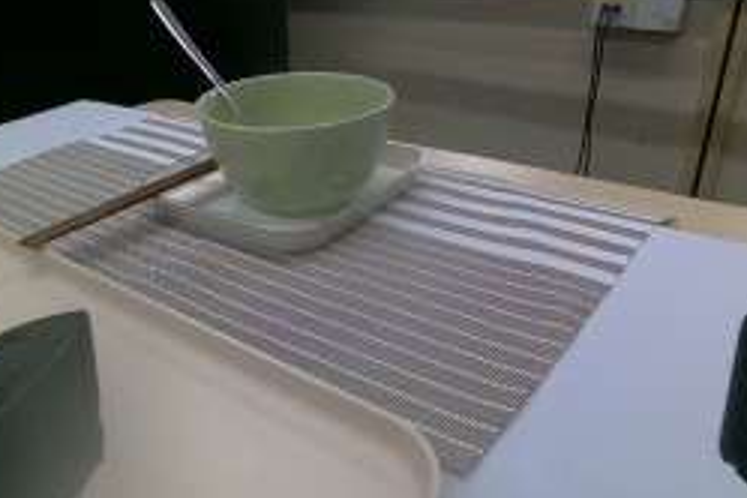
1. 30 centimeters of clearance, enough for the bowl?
Yep.
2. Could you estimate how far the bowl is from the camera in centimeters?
36.1
